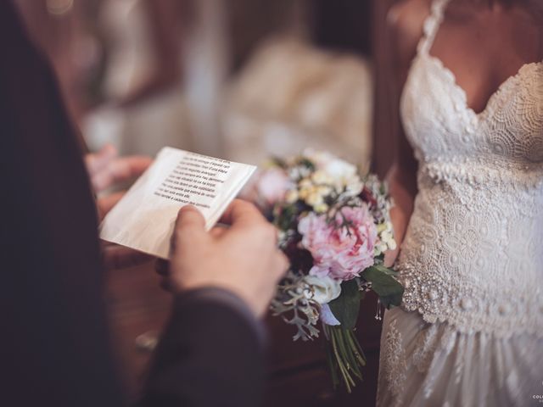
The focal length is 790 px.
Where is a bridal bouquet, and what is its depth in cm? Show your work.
Pixel: (329, 250)
Edges: (314, 152), (349, 391)
Size in pixels = sqrt((349 - 314)^2 + (391 - 152)^2) = 242 px
True size: about 33.1 cm
Depth = focal length * true size / size in pixels = 790 * 33.1 / 242 = 108.1 cm
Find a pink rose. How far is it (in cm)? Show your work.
Pixel: (339, 242)
Edges: (306, 248), (377, 235)
Size in pixels = sqrt((377 - 306)^2 + (248 - 235)^2) = 72 px
True size: about 9.5 cm
Depth = focal length * true size / size in pixels = 790 * 9.5 / 72 = 104.2 cm
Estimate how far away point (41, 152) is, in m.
0.728
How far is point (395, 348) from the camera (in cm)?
111.1
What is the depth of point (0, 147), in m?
0.711
